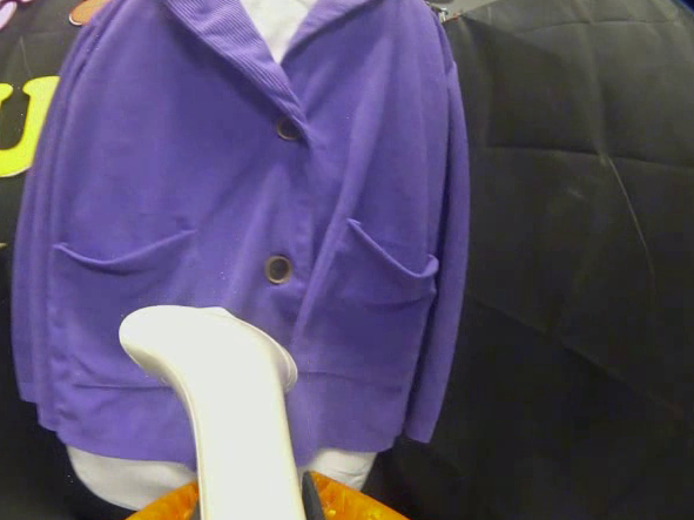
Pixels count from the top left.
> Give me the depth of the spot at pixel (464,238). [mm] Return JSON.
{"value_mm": 345}
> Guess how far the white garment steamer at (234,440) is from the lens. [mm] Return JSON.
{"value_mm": 105}
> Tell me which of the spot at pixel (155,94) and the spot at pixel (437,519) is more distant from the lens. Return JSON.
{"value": "spot at pixel (437,519)"}
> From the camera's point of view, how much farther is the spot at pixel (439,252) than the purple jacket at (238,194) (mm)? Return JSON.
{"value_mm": 62}
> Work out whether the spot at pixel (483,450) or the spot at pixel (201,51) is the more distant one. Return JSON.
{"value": "spot at pixel (483,450)"}
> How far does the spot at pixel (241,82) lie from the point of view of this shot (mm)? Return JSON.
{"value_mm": 266}
